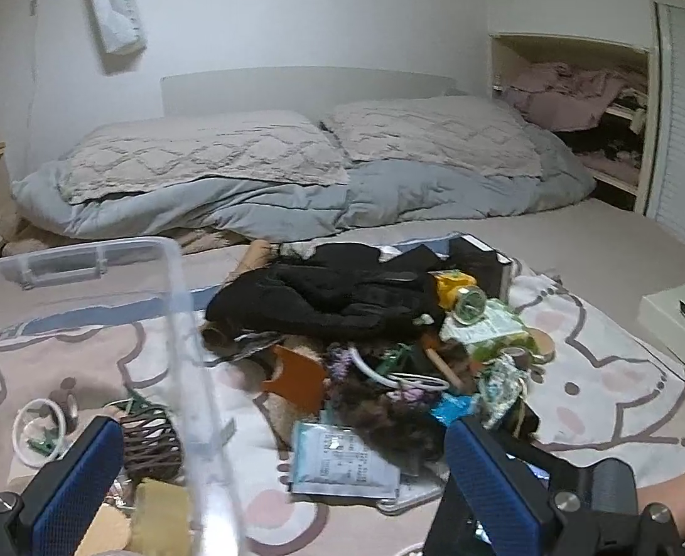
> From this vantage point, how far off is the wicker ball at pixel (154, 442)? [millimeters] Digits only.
308
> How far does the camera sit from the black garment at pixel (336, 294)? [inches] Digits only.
14.9
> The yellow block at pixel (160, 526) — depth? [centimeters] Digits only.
22.6
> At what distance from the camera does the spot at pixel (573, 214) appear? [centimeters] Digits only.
105.8
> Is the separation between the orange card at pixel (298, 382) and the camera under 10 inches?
no
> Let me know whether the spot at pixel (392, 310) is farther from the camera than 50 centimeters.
no
